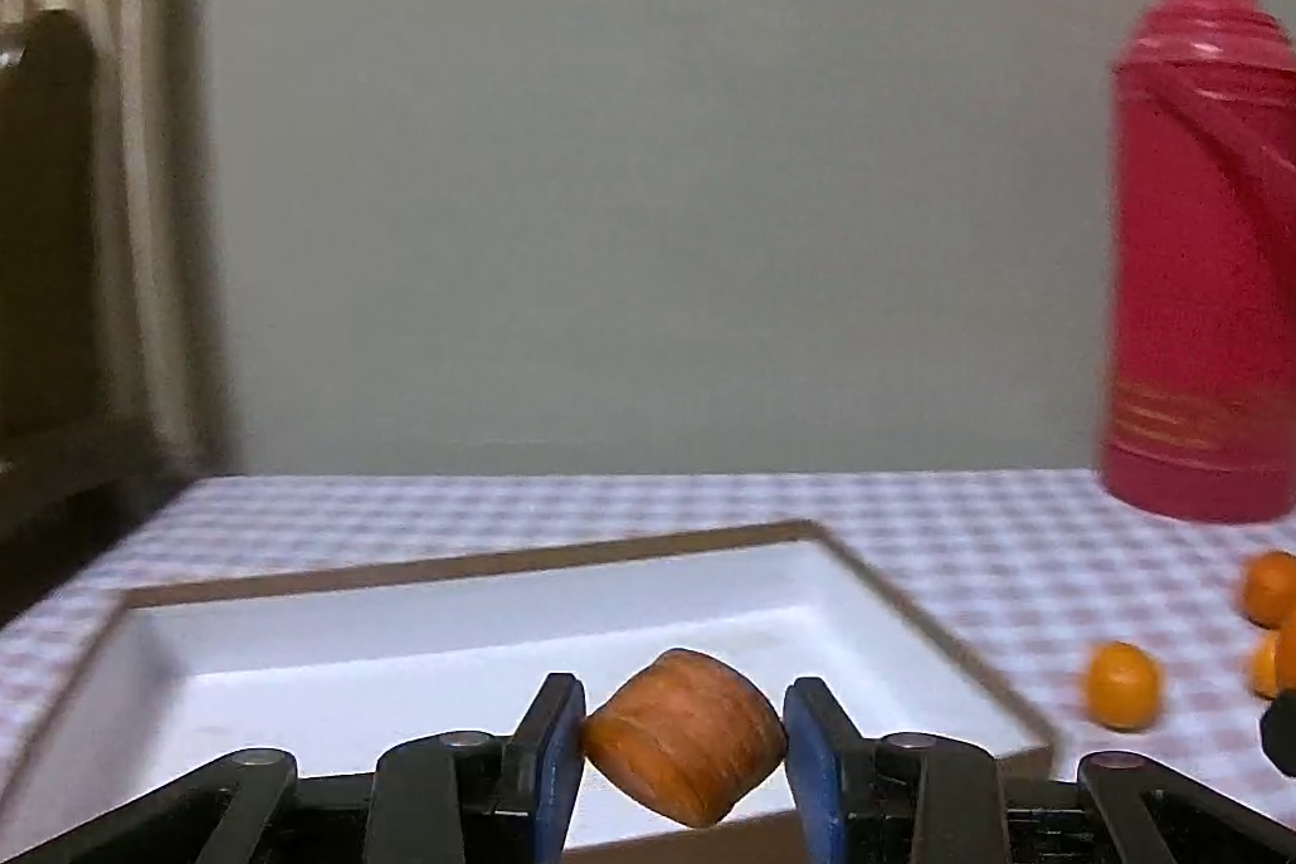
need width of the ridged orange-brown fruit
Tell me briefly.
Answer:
Probably around 1.1 inches.
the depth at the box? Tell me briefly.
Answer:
That's 14.7 inches.
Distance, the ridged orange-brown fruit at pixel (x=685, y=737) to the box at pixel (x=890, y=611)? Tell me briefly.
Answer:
It's about 9.8 inches.
